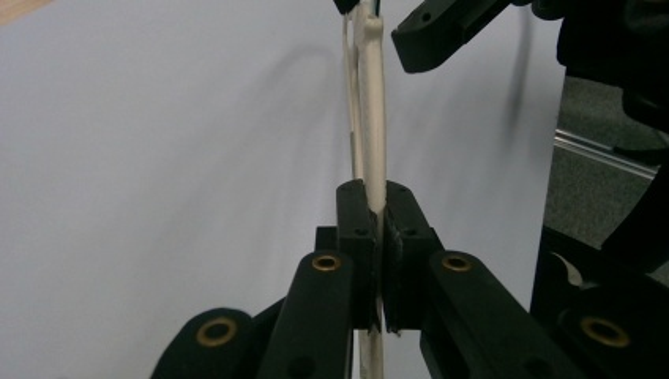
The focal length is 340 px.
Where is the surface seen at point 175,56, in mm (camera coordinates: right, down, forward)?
(-146, -123, 312)

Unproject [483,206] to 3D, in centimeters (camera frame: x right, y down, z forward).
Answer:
(10.4, 1.2, 24.0)

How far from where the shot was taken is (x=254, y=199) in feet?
0.760

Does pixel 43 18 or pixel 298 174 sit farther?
pixel 43 18

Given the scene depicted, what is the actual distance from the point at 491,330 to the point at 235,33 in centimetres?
35.8

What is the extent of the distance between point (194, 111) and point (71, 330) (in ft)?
0.555

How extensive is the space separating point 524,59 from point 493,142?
5.19 inches

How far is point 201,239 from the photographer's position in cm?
21.3

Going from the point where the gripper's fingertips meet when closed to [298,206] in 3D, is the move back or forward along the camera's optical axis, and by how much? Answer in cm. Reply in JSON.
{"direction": "forward", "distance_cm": 11.8}

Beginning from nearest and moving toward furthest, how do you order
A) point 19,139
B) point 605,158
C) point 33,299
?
point 33,299 < point 19,139 < point 605,158

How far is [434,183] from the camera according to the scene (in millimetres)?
248

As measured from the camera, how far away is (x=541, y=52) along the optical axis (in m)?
0.350

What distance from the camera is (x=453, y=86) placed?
31.3cm

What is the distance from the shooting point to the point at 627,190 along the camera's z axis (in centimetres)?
103.4

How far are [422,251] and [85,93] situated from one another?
31.4cm

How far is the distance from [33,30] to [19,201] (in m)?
0.203

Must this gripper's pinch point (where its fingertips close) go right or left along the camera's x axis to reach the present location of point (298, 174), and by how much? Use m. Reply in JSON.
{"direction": "left", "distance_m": 0.035}

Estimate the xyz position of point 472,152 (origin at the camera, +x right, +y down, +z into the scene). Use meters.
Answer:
(0.108, -0.029, 0.268)

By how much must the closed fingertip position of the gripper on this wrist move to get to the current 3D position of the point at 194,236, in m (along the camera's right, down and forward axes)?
(-0.097, 0.022, 0.100)

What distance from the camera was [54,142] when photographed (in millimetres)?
247

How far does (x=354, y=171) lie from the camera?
25.1cm

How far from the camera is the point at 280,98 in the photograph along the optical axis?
28.9 centimetres

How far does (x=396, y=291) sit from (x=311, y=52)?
29.7 cm

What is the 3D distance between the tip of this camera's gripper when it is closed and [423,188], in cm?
14.2

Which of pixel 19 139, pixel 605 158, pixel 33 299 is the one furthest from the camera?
pixel 605 158

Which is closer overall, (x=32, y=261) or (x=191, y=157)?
(x=32, y=261)
